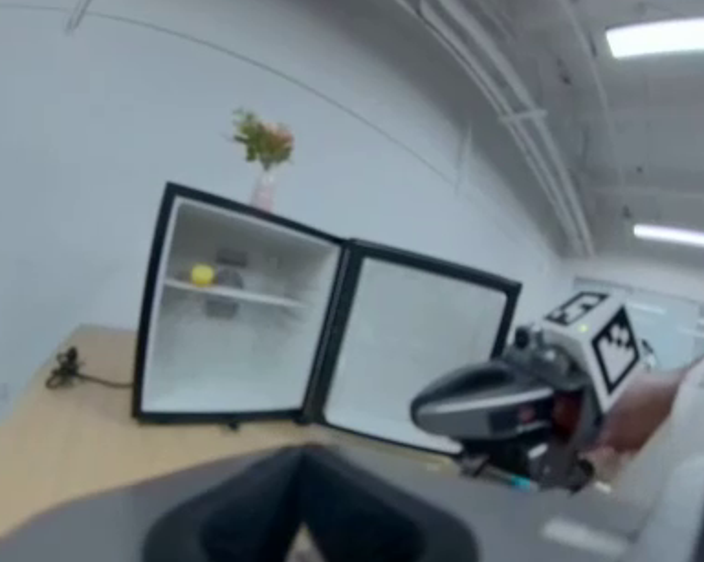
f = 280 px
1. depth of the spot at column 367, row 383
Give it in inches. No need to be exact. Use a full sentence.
The spot at column 367, row 383 lies at roughly 24 inches from the camera.
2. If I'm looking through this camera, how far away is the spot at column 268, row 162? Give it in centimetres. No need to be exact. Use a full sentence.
Relative to the camera, the spot at column 268, row 162 sits at a depth of 70 centimetres.
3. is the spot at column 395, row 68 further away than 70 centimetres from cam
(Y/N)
Y
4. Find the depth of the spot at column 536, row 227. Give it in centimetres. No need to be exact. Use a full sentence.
The spot at column 536, row 227 is at a depth of 358 centimetres.
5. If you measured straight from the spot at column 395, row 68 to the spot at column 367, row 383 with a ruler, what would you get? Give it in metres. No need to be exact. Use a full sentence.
distance from the spot at column 395, row 68 to the spot at column 367, row 383 is roughly 2.10 metres
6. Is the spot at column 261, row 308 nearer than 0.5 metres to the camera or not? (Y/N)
N
